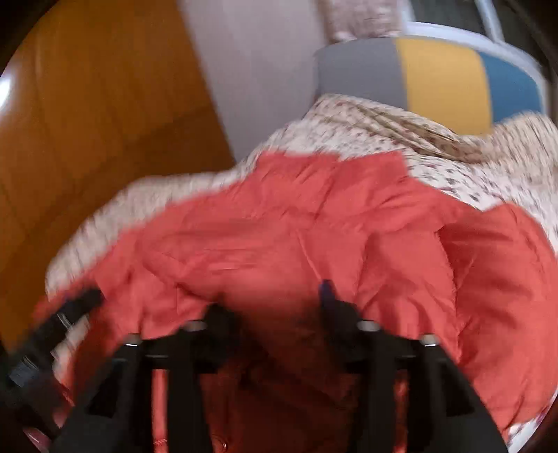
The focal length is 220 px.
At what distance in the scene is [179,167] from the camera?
129.9 centimetres

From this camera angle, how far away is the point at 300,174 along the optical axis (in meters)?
0.280

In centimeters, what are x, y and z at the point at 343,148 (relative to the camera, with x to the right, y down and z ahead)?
(20.9, -27.3, 63.1)

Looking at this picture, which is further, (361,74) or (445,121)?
(361,74)

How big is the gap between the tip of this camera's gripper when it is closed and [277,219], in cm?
13.6

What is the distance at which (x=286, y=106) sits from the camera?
1.227m

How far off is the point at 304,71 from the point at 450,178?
108.2 centimetres

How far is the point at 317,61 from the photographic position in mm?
719

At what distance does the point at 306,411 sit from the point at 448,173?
0.529 metres

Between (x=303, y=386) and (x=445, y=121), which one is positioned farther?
(x=445, y=121)

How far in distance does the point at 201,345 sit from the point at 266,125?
1.568m

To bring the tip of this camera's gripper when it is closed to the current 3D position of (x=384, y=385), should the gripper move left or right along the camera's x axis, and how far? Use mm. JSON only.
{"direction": "right", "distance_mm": 30}

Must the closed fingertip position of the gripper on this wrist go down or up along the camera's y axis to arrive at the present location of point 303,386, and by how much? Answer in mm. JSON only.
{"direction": "down", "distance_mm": 62}

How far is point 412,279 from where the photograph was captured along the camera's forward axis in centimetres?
15.5

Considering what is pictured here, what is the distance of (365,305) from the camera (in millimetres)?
156

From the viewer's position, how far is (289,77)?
1072mm

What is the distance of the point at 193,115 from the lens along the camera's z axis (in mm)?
1295

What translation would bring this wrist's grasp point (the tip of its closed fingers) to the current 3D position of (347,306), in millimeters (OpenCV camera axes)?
(30, -4, -40)

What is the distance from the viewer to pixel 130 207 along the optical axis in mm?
633

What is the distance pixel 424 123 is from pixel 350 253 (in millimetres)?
721

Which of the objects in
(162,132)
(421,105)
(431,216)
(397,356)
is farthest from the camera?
(162,132)

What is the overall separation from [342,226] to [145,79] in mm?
1496

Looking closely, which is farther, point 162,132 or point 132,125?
point 162,132

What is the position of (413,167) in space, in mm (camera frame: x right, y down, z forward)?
(326, -163, 430)

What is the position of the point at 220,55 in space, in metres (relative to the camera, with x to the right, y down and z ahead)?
(-0.417, -1.305, 1.132)

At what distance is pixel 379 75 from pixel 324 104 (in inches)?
11.25

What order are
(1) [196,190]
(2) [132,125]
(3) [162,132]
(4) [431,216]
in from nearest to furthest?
(4) [431,216], (1) [196,190], (2) [132,125], (3) [162,132]
